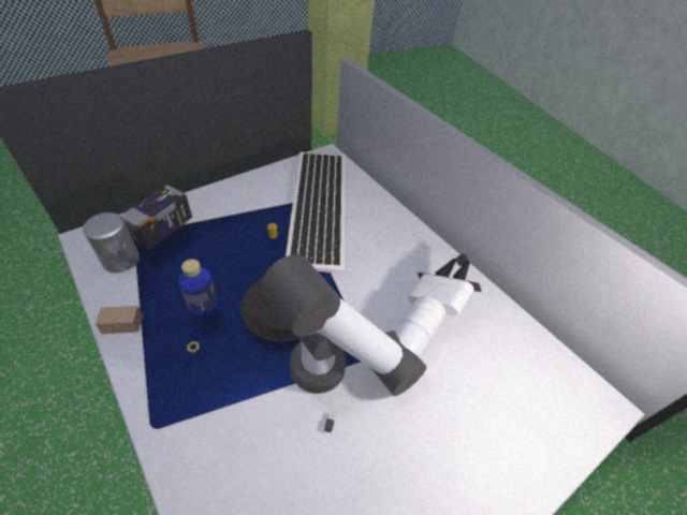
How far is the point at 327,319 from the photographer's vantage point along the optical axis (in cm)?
56.4

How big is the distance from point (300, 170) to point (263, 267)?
1.140 ft

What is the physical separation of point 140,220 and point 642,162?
2564 millimetres

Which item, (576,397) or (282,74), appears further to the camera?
(282,74)

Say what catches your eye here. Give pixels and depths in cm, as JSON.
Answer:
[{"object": "box", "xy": [119, 320], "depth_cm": 75.9}, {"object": "bottle", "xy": [198, 288], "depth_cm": 76.0}, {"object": "keyboard", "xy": [319, 211], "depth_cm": 102.2}]

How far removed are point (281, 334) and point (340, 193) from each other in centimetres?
43.4

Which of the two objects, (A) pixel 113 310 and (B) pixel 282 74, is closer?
(A) pixel 113 310

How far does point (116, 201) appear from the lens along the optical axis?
3.654 ft

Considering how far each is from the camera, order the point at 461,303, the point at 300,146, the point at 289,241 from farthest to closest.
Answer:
the point at 300,146, the point at 289,241, the point at 461,303

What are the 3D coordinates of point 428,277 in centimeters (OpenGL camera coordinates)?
(16.9, -3.9, -82.2)

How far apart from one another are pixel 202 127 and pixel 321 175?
34.7 cm

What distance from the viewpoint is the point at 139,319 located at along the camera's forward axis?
788 millimetres

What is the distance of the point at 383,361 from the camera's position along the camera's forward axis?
2.163ft

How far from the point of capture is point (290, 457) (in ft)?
2.146

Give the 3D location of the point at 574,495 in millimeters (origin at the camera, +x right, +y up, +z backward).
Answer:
(677, -695, -1217)

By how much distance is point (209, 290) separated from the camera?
788 millimetres

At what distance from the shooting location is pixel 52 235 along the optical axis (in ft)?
5.812

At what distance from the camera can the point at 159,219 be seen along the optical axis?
91.0 cm
